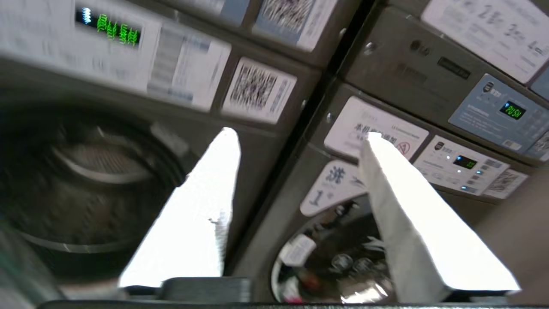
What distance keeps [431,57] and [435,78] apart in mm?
39

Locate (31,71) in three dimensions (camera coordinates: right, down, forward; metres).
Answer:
(-0.285, -0.102, 0.325)

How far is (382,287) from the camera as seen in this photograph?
904mm

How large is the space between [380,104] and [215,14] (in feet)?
0.978

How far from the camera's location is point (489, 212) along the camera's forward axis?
81.5cm

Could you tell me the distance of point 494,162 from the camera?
639 mm

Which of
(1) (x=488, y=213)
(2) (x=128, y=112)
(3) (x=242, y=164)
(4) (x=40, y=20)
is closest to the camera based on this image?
(4) (x=40, y=20)

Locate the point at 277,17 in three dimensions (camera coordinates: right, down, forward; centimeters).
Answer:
(0.5, -18.3, 36.3)

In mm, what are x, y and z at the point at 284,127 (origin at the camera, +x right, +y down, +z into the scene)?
(19, -54, 493)

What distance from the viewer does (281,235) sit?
652mm

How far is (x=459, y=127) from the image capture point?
1.764ft

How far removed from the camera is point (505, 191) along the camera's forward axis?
74.9cm

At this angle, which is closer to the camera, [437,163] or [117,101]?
[117,101]

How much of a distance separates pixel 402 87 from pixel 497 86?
196 millimetres

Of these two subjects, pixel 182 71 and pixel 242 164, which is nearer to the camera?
pixel 182 71

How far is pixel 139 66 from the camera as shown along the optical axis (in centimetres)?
35.2

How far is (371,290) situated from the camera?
90.5 centimetres

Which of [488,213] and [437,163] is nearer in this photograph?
[437,163]

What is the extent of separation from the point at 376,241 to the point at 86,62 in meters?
0.733

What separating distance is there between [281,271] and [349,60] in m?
0.543

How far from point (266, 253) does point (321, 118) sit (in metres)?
0.373

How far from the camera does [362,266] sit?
0.816 m

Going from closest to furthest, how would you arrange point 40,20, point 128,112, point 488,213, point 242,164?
point 40,20
point 128,112
point 242,164
point 488,213
